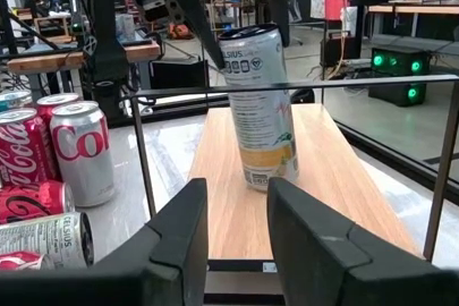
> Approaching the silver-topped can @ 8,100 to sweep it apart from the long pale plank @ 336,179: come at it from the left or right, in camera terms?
Right.
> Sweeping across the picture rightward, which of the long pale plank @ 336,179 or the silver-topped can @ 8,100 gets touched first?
The silver-topped can.
